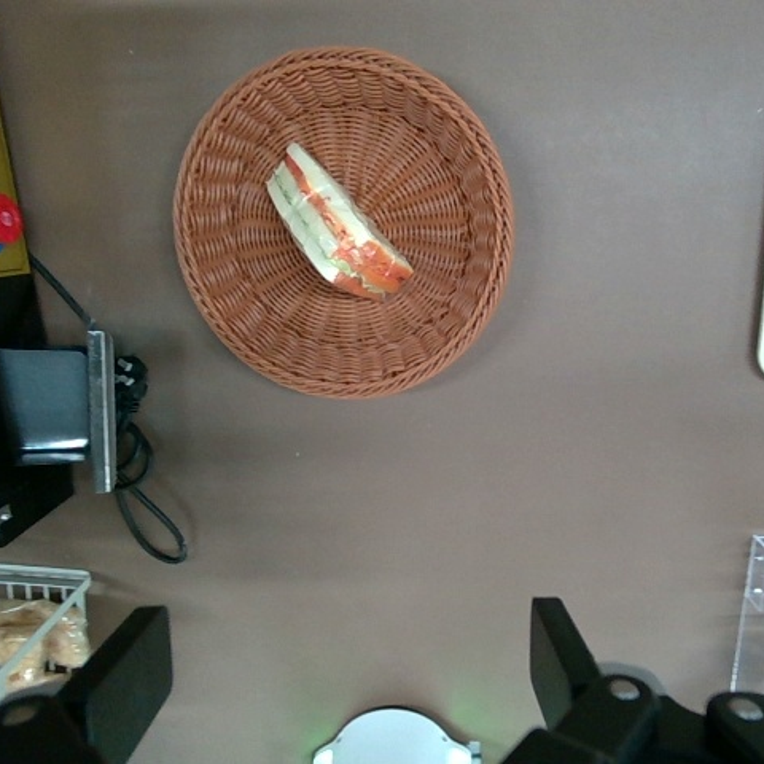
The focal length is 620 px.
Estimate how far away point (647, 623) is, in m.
0.693
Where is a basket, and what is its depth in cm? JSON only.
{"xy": [440, 319], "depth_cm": 57.9}
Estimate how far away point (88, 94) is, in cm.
55.3
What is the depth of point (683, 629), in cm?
69.5
